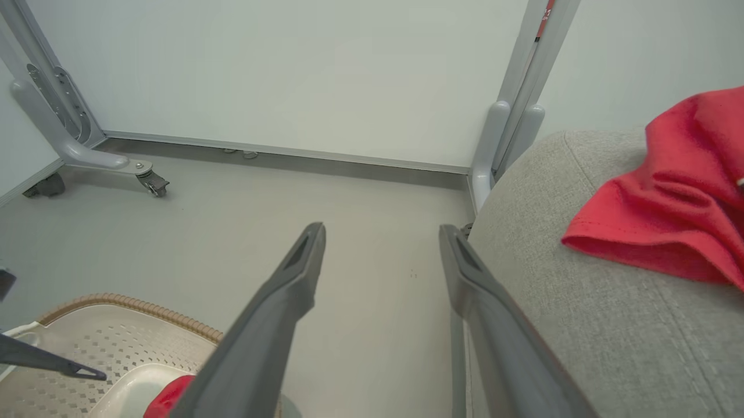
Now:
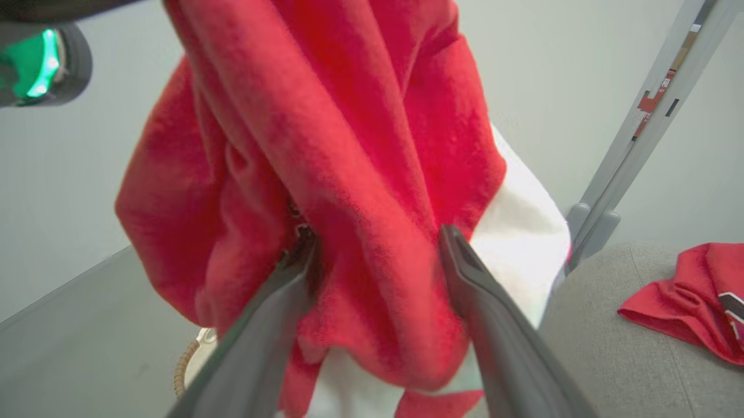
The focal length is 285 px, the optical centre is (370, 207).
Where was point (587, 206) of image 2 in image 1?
[506, 105]
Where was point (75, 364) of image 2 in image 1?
out of view
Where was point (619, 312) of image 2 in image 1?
[565, 241]
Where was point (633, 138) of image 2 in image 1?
[551, 0]
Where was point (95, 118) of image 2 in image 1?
out of view
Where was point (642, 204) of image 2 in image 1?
[567, 90]
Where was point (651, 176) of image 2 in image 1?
[575, 50]
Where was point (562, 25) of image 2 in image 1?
out of view
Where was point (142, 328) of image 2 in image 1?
out of view
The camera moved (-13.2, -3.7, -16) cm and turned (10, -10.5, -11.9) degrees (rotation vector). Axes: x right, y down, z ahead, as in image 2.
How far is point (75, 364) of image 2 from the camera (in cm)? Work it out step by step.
In image 1: out of view, so can't triangulate
Depth by eye ≈ 49.5 cm
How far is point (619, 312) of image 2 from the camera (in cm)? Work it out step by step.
In image 1: (565, 241)
Lens distortion: too large to triangulate
Depth by eye ≈ 31.4 cm
